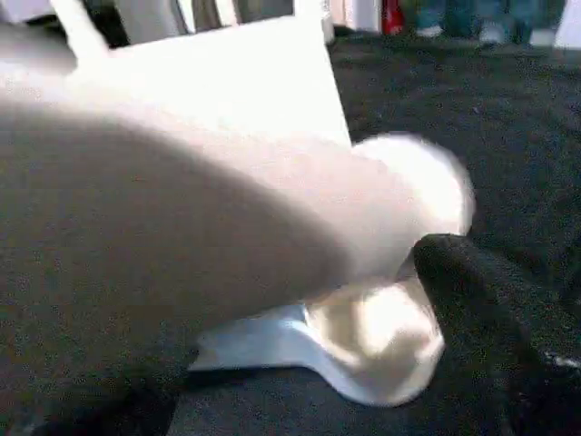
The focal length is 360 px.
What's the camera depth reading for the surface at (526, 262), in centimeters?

20.0 centimetres

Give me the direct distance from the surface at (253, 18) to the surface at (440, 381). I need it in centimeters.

74.7 centimetres

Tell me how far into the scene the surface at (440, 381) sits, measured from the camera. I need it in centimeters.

16.0 centimetres

